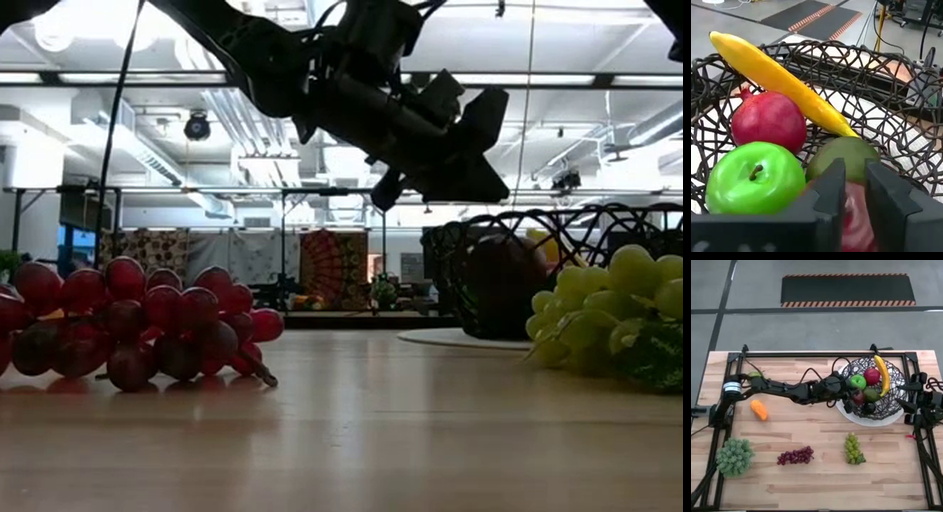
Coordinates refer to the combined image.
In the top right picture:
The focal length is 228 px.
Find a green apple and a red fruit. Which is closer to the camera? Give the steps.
Green apple: pixel (754, 178), depth ≈ 17.3 cm
Red fruit: pixel (768, 121), depth ≈ 22.3 cm
Comparison: 17.3 < 22.3
Answer: green apple
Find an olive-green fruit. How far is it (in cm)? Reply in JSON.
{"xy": [846, 148], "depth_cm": 21.4}
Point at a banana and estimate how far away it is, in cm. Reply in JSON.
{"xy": [777, 78], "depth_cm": 25.6}
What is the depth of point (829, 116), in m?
0.29
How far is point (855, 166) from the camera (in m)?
0.20
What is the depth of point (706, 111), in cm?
23.7
